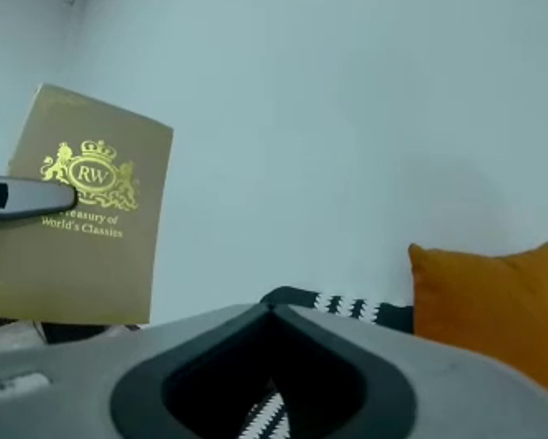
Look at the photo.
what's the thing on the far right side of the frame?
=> It looks like an orange cushion or pillow.
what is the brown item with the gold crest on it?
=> a book
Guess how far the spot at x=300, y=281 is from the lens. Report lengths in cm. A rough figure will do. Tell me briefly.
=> Roughly 75 cm.
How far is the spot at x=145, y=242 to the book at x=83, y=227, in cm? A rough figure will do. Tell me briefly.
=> That's roughly 6 cm.
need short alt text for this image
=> Wrist-camera view of a book and orange cushion
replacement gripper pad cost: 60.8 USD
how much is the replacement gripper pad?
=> 60.8 USD
